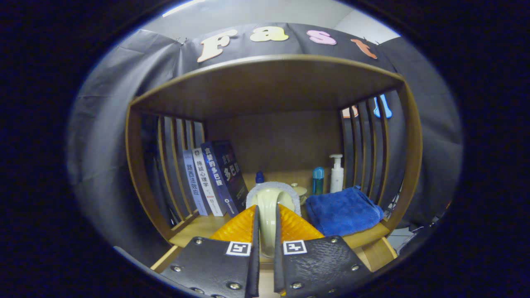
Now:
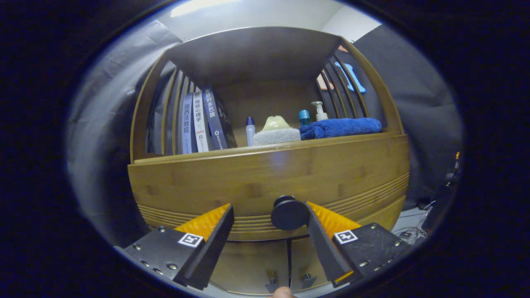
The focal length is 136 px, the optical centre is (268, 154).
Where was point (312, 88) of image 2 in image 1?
[334, 121]
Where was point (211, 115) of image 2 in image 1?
[218, 183]
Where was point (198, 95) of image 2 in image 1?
[199, 155]
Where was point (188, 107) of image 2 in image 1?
[191, 169]
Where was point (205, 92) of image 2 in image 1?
[206, 152]
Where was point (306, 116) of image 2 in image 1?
[321, 175]
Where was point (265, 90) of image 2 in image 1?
[278, 126]
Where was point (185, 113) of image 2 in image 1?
[189, 175]
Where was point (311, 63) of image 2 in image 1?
[340, 99]
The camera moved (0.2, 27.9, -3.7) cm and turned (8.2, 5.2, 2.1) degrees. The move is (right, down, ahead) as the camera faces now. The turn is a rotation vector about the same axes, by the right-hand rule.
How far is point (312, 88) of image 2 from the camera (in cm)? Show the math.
Same point in image 1: (334, 121)
Lens distortion: too large to triangulate
Depth ≈ 54.8 cm
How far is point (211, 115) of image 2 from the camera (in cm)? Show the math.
Same point in image 1: (218, 183)
Lens distortion: too large to triangulate
Depth ≈ 36.2 cm
